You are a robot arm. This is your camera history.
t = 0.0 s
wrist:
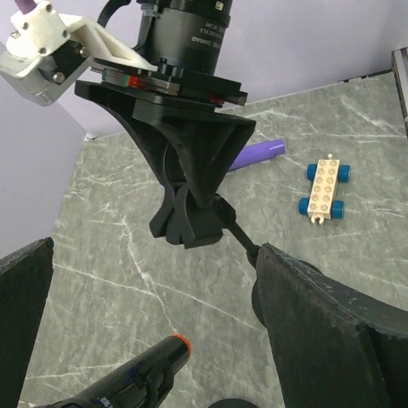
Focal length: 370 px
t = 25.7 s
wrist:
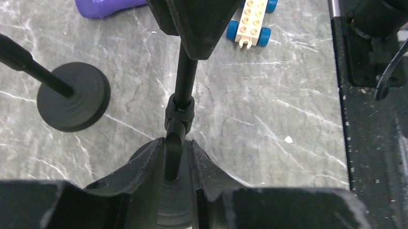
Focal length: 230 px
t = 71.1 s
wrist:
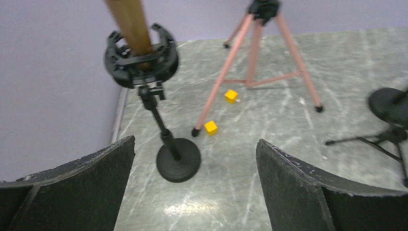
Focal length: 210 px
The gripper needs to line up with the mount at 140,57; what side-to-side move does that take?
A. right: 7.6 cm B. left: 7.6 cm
B
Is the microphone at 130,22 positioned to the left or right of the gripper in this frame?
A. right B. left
B
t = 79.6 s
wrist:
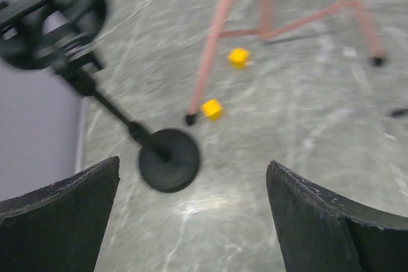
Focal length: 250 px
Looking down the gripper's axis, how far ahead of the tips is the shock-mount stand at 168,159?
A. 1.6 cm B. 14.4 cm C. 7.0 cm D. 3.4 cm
B
